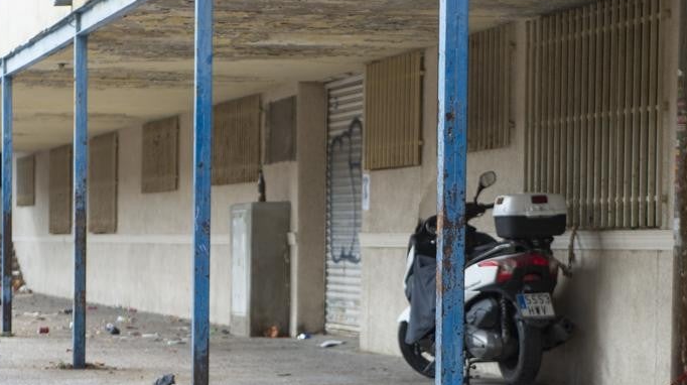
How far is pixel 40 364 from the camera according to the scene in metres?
13.6

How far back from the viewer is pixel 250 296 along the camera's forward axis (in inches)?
697

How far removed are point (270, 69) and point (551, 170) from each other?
4.89 m

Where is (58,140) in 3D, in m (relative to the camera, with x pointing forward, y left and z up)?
(27.98, 5.01, 0.92)

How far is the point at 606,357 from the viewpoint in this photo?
11.5 meters

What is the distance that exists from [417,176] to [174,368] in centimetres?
303

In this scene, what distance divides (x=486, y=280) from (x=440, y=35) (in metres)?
5.23

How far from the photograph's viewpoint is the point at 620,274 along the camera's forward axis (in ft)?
37.4

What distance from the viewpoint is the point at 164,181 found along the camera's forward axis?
22587 mm

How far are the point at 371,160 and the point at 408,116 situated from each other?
0.95 metres

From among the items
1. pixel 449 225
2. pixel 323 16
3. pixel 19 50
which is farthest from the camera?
pixel 19 50

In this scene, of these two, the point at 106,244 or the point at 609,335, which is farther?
the point at 106,244

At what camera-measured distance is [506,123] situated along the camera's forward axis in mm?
13020

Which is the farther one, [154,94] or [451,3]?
[154,94]

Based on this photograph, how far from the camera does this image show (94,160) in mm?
26971

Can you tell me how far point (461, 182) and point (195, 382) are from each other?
3.75 m

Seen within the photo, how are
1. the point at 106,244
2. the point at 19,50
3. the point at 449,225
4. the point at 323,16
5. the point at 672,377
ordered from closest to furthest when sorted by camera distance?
the point at 449,225
the point at 672,377
the point at 323,16
the point at 19,50
the point at 106,244

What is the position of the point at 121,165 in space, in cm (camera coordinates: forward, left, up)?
(2529, 353, 43)

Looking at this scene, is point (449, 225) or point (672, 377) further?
point (672, 377)

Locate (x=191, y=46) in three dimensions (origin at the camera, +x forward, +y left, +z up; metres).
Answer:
(14.58, 1.38, 1.33)

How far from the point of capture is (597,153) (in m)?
11.7

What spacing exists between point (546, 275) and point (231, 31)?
3.70 metres

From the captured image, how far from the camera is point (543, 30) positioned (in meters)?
12.5
